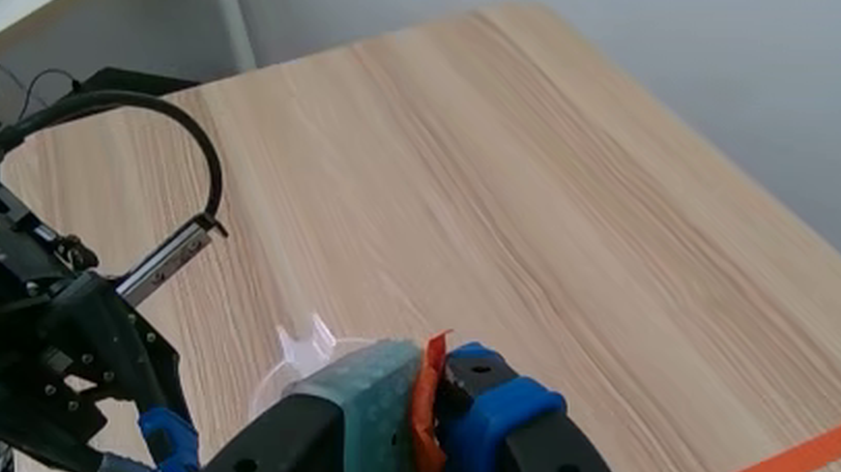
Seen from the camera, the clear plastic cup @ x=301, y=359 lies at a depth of 18.5 in.
